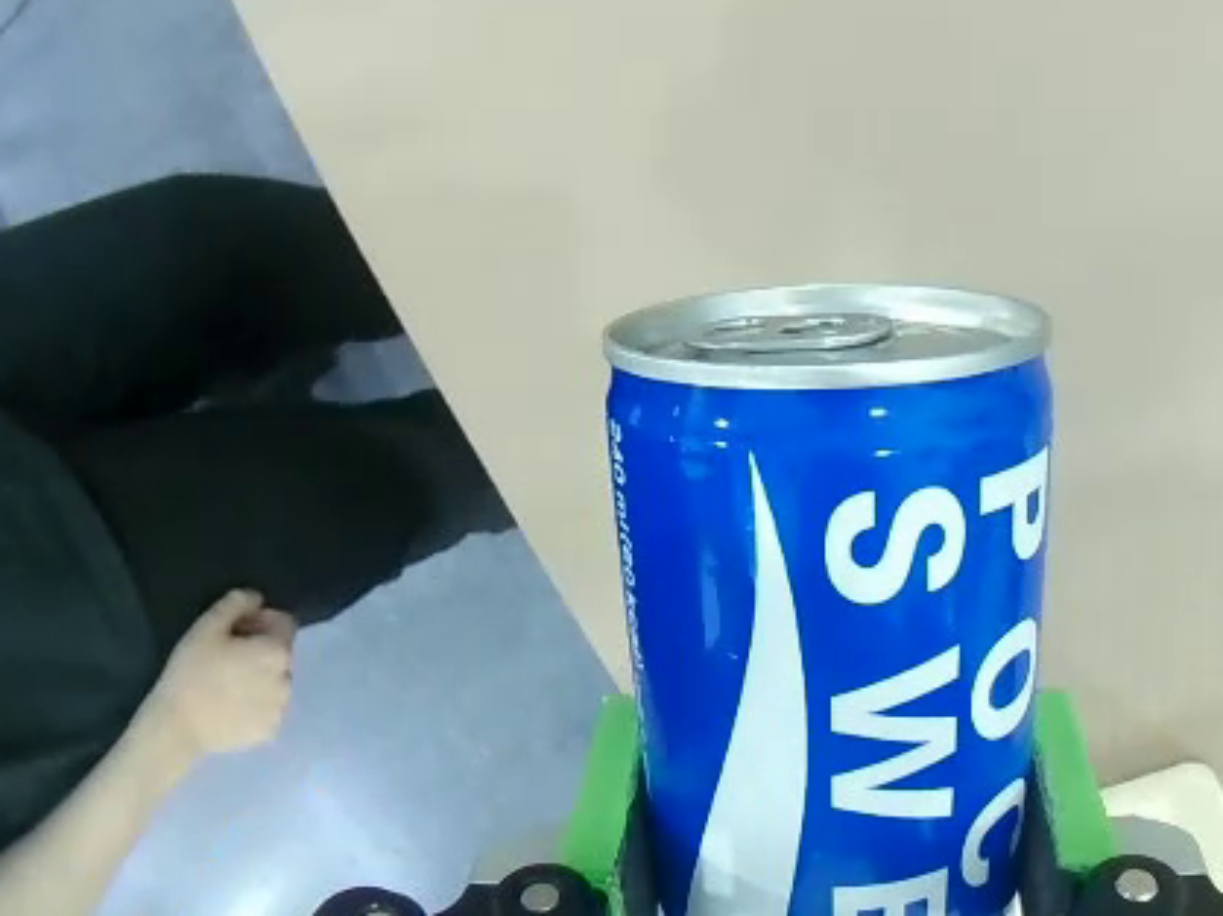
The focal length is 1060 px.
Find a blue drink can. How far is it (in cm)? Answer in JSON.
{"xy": [829, 449], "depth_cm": 9.9}
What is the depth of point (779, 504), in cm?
10.2
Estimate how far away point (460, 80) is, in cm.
40.5
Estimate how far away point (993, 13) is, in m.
0.364
